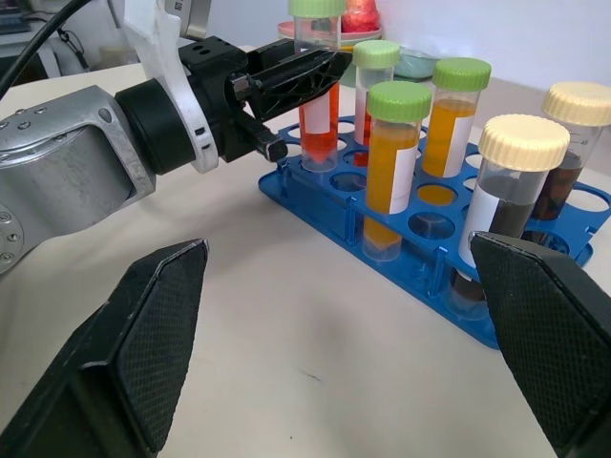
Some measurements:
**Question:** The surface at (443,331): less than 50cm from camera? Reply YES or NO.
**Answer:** YES.

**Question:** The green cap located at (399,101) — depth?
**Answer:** Close to 20.1cm.

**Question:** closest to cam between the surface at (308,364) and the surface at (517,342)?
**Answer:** The surface at (517,342), by the look of it.

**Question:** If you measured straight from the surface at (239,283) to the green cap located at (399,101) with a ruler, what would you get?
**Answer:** Straight line: 14.9cm.

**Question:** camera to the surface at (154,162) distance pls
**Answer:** It's 19.8cm away.

